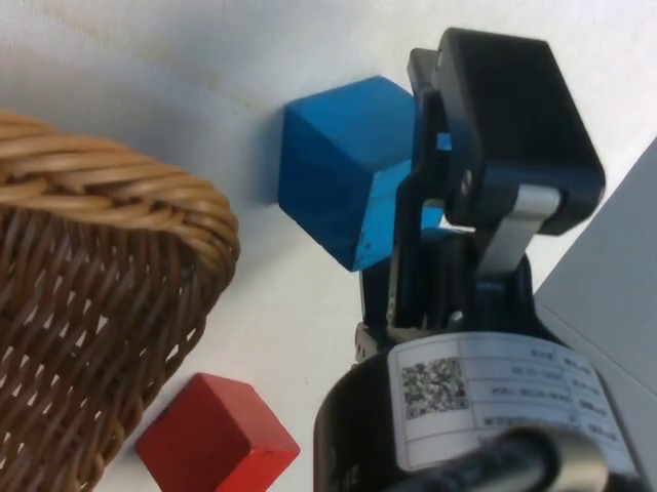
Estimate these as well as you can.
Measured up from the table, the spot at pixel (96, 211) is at 7 cm.
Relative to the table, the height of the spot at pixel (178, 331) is 6 cm.
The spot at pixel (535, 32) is 0 cm above the table.
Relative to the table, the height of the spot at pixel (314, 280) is 0 cm.
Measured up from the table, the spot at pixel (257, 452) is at 5 cm.
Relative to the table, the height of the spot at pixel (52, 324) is 3 cm.
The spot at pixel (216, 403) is 2 cm above the table.
